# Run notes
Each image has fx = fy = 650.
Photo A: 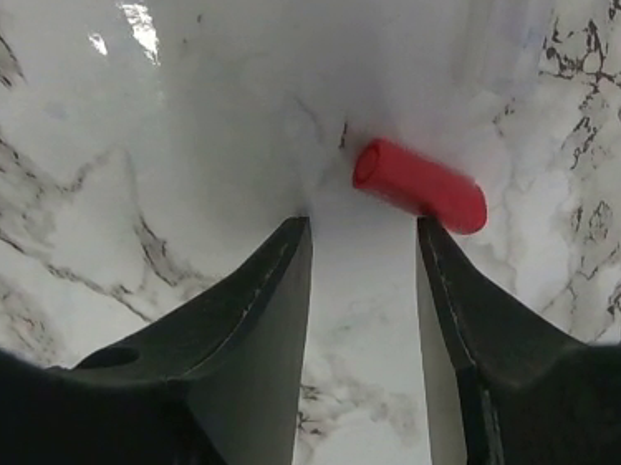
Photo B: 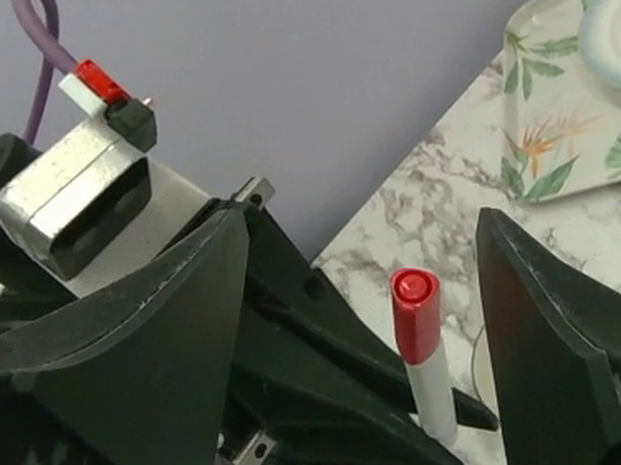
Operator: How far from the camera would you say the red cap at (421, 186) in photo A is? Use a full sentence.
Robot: The red cap at (421, 186) in photo A has a depth from the camera of 143 mm.
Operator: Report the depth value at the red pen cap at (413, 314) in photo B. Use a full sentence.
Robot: The red pen cap at (413, 314) in photo B appears at a camera distance of 159 mm.
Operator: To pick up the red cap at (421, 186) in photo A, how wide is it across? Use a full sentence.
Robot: The true width of the red cap at (421, 186) in photo A is 13 mm.
